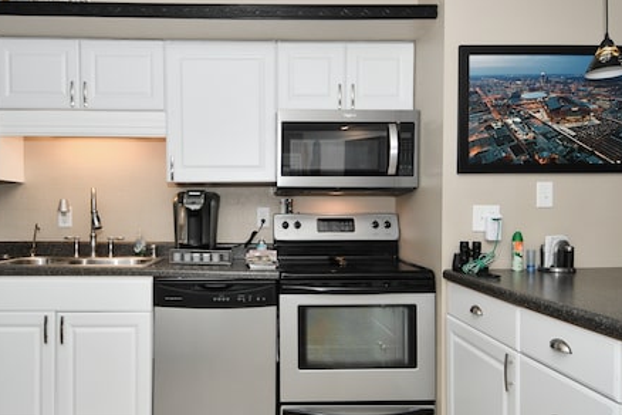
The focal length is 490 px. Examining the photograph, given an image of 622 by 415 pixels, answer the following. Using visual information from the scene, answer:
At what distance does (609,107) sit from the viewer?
2457 mm

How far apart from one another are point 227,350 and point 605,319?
1.57m

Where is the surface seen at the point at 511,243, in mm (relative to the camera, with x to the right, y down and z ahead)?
(914, 172, 2395)

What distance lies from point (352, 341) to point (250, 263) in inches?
25.6

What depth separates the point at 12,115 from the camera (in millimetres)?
2483

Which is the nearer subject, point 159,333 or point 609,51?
point 609,51

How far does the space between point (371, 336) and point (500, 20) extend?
5.18 ft

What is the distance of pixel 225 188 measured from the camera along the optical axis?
297 centimetres

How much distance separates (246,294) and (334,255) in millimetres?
741

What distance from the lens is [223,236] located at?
2.96 m

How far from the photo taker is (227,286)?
92.2 inches

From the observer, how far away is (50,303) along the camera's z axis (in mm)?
2231

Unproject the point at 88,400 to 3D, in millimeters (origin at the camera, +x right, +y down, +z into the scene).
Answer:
(-1070, 928, 2235)

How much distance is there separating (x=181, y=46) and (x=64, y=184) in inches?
43.3

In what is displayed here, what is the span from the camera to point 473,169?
94.4 inches

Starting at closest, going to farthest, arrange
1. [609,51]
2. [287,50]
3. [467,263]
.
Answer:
[609,51], [467,263], [287,50]

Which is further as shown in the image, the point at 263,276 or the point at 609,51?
the point at 263,276

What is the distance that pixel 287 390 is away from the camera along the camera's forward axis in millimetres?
2329

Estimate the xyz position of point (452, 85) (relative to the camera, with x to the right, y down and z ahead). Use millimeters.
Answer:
(640, -556, 2400)

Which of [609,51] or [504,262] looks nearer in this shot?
[609,51]

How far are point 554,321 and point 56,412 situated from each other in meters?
2.16

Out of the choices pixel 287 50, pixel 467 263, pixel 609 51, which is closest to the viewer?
pixel 609 51

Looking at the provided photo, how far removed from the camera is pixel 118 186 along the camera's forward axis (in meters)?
2.90
